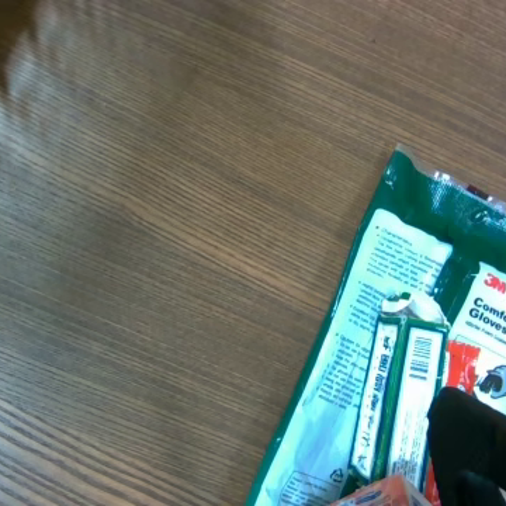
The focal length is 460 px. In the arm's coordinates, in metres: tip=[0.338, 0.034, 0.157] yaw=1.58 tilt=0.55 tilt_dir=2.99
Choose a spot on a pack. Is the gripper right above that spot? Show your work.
Pack: pixel (450, 246)
Going straight down, the gripper lands at: (166, 337)
Offset right in the picture ≈ 0.171 m
Offset up in the picture ≈ 0.055 m
Picture right, in the arm's axes = (cos(yaw), sin(yaw)) = (cos(1.58), sin(1.58)) = (-0.009, 1.000)
Picture up, in the arm's axes = (-sin(yaw), cos(yaw)) = (-1.000, -0.009)
Move = offset right · picture right + offset up · picture up = 0.171 · (-0.009, 1.000) + 0.055 · (-1.000, -0.009) = (-0.057, 0.171) m
New position = tip + move = (0.338, 0.034) + (-0.057, 0.171) = (0.281, 0.205) m
Distance to move = √((-0.057)² + 0.171²) = 0.180 m
Lined up (within 0.02 m)? 0.180 ≥ 0.02, so no
